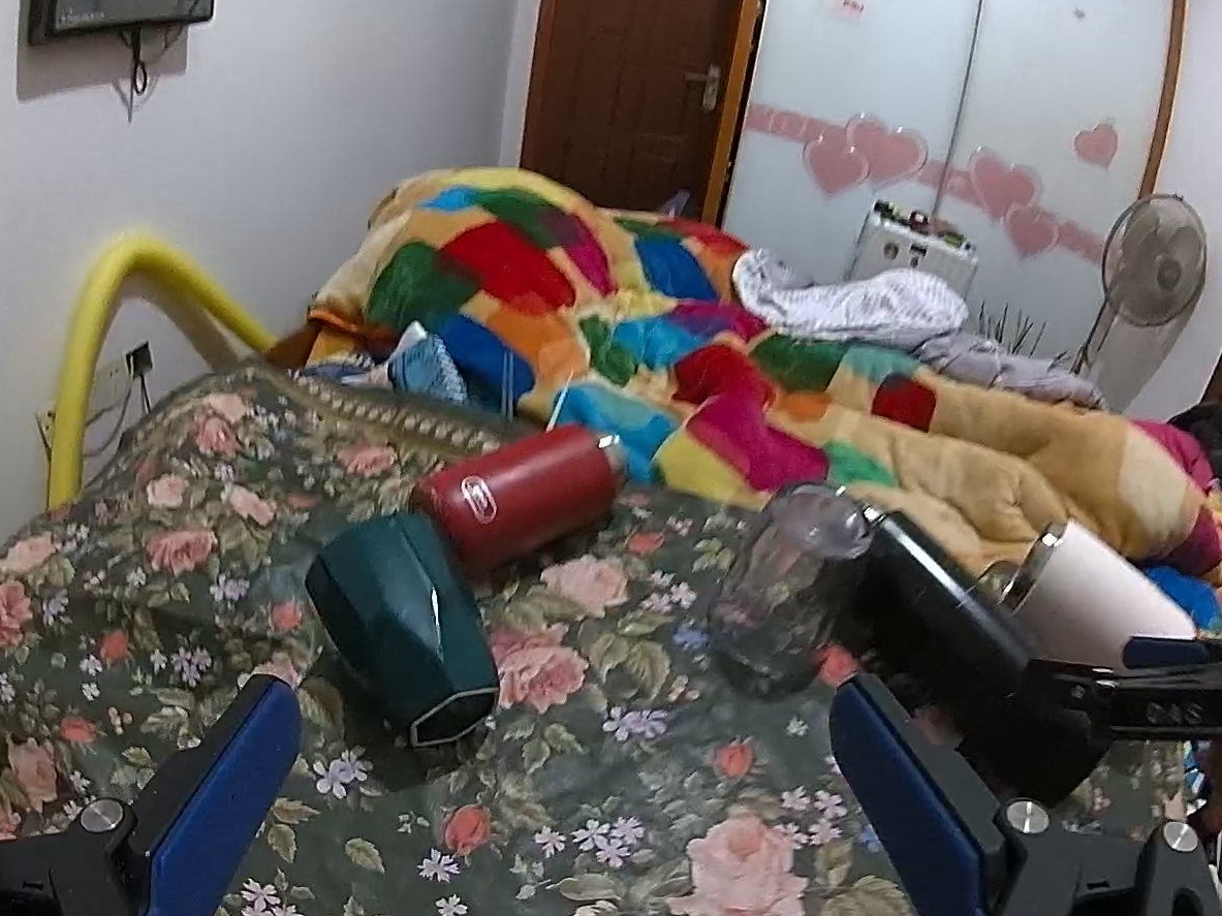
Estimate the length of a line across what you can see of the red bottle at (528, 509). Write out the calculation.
Real size: about 5.9 cm
Endpoints: (503, 444), (543, 546)
Size in the image = sqrt((543 - 503)^2 + (546 - 444)^2) = 110 px
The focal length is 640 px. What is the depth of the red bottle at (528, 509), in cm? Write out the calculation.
Depth = focal length * real size / size in the image = 640 * 5.9 / 110 = 34.3 cm
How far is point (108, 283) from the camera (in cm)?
89.9
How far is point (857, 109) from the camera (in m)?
1.599
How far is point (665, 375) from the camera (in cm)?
76.7
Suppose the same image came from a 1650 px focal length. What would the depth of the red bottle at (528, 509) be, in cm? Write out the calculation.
Depth = focal length * real size / size in the image = 1650 * 5.9 / 110 = 88.5 cm
